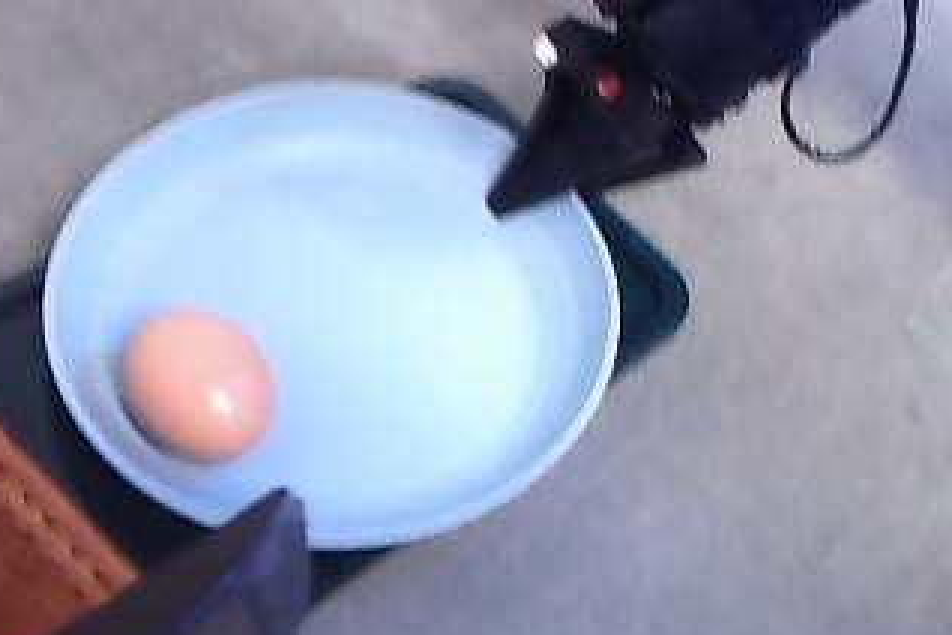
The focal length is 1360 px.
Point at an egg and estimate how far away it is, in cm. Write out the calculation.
Pixel: (196, 378)
Edge pixels: (121, 383), (273, 383)
Apparent span = 273 − 121 = 152 px
Actual span ≈ 4.9 cm
Depth = focal length × actual span ÷ apparent span = 1360 × 4.9 ÷ 152 = 43.8 cm
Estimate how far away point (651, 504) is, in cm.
51.8
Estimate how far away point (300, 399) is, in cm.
50.1
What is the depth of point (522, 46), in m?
0.668
